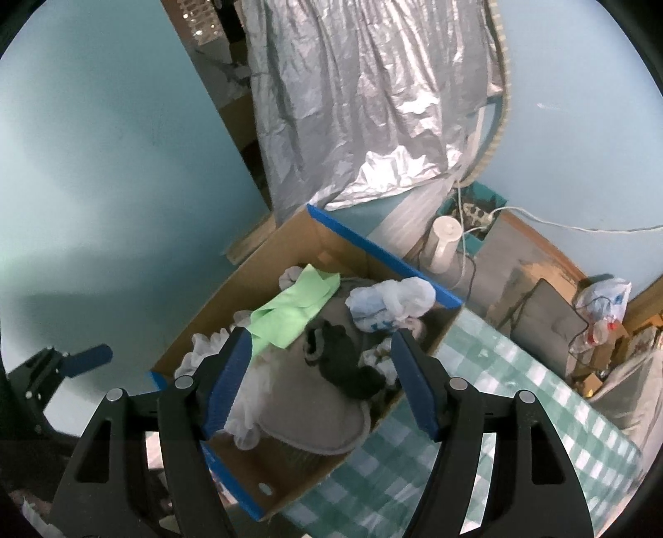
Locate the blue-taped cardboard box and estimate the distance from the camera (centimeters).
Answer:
(373, 248), 27.7 centimeters

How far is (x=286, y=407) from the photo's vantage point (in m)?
0.206

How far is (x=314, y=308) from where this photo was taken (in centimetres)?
27.5

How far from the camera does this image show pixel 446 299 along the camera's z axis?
232 mm

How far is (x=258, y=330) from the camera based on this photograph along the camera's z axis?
0.750 feet

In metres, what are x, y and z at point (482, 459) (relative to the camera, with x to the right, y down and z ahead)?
(0.212, 0.251, 0.211)

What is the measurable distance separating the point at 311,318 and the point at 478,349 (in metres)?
0.231

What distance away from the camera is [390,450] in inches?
9.96

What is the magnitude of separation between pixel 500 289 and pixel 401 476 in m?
1.040

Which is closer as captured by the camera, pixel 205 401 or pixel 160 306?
pixel 205 401

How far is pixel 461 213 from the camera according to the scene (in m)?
1.042

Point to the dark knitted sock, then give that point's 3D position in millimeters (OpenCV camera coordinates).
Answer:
(347, 366), at (23, 85, 210)

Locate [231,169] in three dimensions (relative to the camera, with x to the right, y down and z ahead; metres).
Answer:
(-0.125, -0.138, 0.324)

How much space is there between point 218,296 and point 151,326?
0.701 feet

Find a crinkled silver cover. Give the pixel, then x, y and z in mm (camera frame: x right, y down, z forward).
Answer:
(365, 103), at (72, -266, 346)

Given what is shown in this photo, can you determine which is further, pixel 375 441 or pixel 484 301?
pixel 484 301

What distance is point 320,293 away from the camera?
0.292 metres

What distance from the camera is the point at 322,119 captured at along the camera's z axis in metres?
0.325

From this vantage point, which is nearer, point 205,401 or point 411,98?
point 205,401

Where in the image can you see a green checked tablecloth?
(507, 366)

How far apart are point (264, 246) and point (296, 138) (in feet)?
0.533
